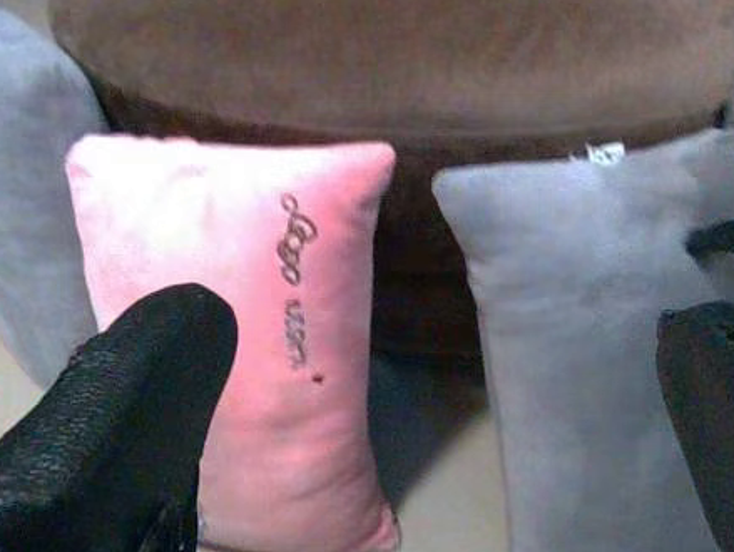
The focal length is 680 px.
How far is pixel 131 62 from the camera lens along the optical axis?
562 mm

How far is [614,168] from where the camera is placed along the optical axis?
1.384 ft

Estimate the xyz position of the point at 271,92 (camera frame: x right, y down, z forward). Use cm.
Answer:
(-6.9, -13.5, 50.5)

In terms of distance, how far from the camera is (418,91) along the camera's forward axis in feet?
1.554

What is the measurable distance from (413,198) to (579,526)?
0.273 meters

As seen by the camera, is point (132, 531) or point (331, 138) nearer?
point (132, 531)

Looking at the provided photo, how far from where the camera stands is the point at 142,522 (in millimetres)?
70

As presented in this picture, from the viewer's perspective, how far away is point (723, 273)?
40.9 cm

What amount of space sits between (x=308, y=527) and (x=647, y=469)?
290mm

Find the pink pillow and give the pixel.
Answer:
(246, 323)

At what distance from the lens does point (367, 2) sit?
1.689 ft

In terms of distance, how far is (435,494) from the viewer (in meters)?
0.672

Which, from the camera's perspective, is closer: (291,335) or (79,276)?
(291,335)

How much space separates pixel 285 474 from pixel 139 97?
0.331 metres

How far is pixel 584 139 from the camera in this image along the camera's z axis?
0.473 metres

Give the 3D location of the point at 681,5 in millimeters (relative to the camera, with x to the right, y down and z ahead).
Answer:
(234, -201, 495)

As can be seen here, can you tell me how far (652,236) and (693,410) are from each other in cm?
34.0

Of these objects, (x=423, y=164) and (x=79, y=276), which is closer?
(x=423, y=164)
